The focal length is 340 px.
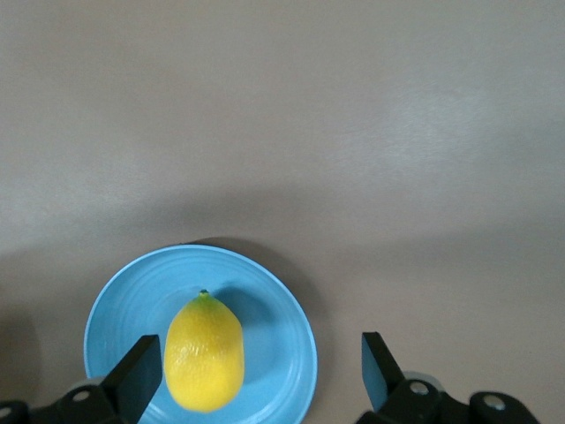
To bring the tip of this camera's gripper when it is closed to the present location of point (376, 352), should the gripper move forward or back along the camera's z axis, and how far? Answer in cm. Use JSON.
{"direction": "back", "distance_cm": 3.5}

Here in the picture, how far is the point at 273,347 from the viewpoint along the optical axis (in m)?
0.29

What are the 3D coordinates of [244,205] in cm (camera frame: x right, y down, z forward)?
(-3.4, -0.7, 29.1)

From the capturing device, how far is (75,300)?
1.021 feet

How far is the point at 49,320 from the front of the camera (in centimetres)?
31.5

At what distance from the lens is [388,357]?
125 mm

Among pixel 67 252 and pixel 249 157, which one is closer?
pixel 249 157

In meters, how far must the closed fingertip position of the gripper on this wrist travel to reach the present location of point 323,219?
0.14

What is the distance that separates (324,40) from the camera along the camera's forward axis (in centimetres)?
27.1

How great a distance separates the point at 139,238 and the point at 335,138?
191mm

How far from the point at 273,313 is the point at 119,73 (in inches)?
9.45

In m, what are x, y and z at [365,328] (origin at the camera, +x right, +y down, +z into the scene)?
(0.070, 0.099, 0.294)

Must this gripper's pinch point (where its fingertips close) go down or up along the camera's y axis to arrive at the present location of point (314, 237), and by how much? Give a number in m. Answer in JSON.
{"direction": "up", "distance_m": 0.040}

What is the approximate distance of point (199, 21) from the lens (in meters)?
0.28

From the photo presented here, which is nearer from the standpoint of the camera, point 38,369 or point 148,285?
point 148,285

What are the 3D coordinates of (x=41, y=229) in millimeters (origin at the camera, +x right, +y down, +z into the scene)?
(-220, 14, 306)

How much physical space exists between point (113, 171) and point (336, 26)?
0.730 ft

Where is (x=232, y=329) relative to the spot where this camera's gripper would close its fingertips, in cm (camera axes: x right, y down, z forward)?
(-2.8, 2.8, 9.4)

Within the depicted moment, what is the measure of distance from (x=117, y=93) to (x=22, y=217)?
14.4 cm

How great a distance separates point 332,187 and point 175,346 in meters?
0.17

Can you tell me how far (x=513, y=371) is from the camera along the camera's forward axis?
0.944 feet

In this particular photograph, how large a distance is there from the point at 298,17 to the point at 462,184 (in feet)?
0.62

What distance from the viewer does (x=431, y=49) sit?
266 mm

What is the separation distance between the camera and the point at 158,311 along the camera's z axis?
29.8cm

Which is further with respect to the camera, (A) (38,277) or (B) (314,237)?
(A) (38,277)
